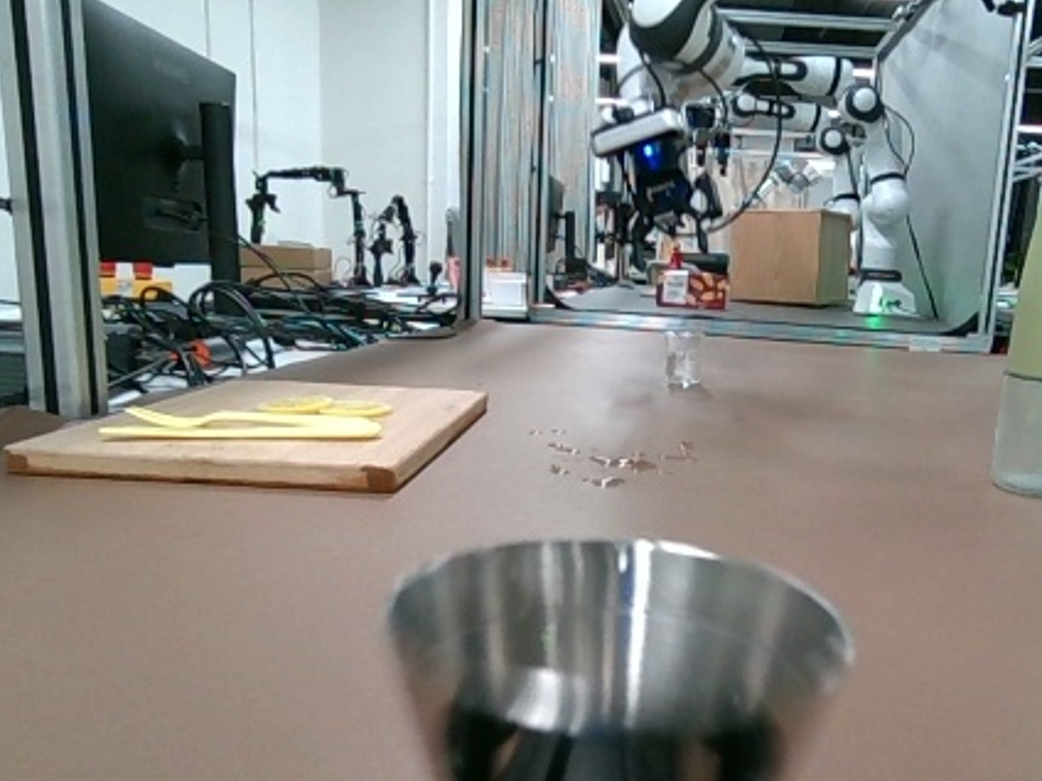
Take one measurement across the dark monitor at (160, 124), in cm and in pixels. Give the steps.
Real size ≈ 31.8 cm
Edges: (158, 33), (164, 267)
Apparent size = sqrt((164 - 158)^2 + (267 - 33)^2) = 234 px
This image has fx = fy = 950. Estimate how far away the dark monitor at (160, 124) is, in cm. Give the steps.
Depth = focal length * real size / apparent size = 950 * 31.8 / 234 = 129.1 cm
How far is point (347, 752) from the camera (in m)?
0.29
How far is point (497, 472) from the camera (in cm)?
65.5
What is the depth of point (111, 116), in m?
1.20
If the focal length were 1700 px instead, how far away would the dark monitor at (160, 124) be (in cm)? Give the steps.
Depth = focal length * real size / apparent size = 1700 * 31.8 / 234 = 231.0 cm
